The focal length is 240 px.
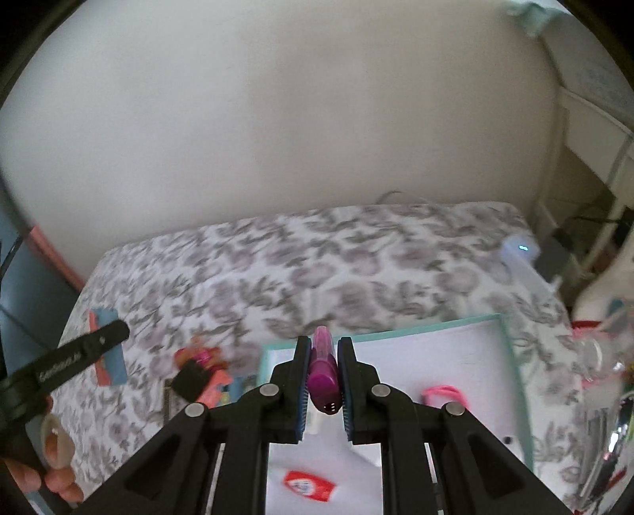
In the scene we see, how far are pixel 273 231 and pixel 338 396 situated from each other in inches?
15.66

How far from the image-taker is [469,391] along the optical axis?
0.702 ft

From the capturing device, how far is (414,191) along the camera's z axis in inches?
16.94

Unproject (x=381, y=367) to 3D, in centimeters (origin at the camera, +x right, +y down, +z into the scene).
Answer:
(6.8, 9.9, 25.7)

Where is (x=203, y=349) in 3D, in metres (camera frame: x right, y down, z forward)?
(-0.160, 0.096, 0.296)

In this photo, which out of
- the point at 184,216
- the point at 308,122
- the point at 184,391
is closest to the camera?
the point at 184,391

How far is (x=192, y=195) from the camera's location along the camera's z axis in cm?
49.5

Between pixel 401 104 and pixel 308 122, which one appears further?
pixel 308 122

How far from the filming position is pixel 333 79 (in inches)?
11.57

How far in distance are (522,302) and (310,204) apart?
0.42 m

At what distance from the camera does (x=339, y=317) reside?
31.1cm

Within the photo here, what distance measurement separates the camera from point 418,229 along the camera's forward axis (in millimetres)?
375

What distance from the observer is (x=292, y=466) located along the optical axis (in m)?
0.21

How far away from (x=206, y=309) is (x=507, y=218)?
1.836 feet

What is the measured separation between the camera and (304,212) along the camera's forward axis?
0.47 meters

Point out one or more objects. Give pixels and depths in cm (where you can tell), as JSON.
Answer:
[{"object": "pink band", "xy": [444, 393]}, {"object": "light", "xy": [519, 254], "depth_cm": 27.0}, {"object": "pink doll", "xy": [199, 352], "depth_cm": 29.0}, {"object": "orange card", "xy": [215, 390], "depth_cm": 26.2}, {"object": "black square", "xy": [191, 380], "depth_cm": 25.4}, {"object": "patterned bar", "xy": [169, 400], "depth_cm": 26.5}]

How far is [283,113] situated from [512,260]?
17.28 inches

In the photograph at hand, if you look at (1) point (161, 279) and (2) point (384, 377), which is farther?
(1) point (161, 279)
